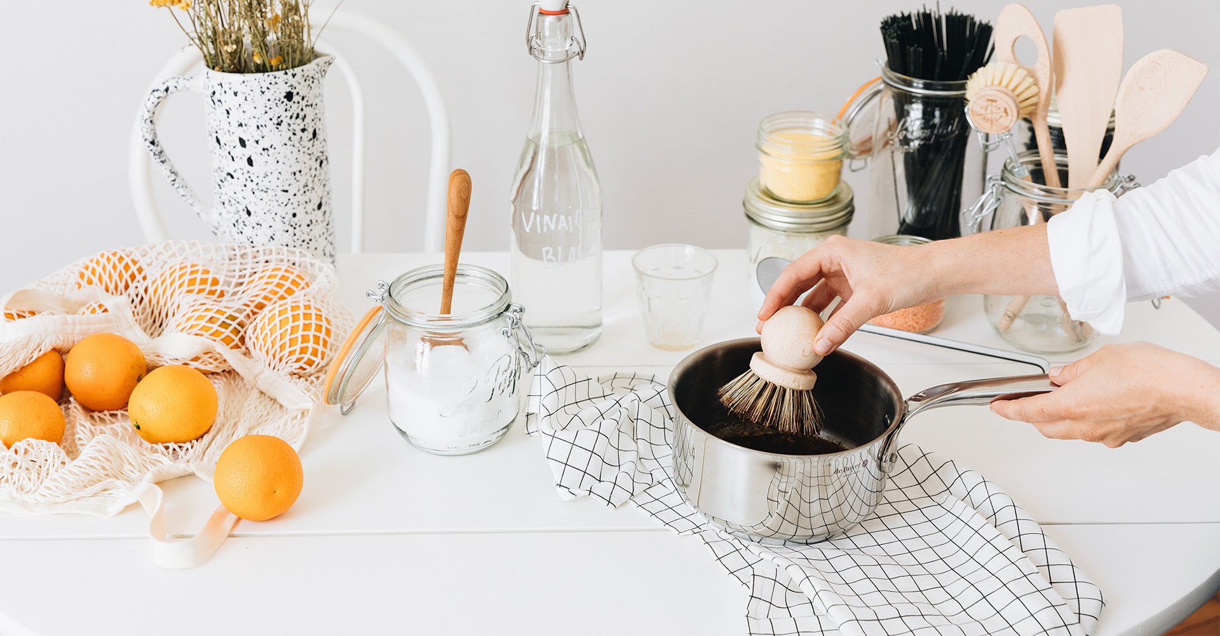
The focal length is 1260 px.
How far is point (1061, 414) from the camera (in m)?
0.933
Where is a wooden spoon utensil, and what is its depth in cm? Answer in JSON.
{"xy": [454, 233], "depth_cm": 100.5}
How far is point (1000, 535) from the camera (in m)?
0.943
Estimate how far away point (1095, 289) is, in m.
1.001
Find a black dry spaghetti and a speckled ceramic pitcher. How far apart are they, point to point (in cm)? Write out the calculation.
Black dry spaghetti: at (932, 115), depth ≈ 126.4 cm
Speckled ceramic pitcher: at (260, 155), depth ≈ 121.6 cm
Gap in the image plane ≈ 66.1 cm
Depth gap = 126.4 - 121.6 = 4.8 cm
Distance = sqrt(gap in the image plane^2 + depth gap^2) = sqrt(66.1^2 + 4.8^2) = 66.3 cm
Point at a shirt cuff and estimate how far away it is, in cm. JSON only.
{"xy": [1090, 261], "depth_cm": 99.4}
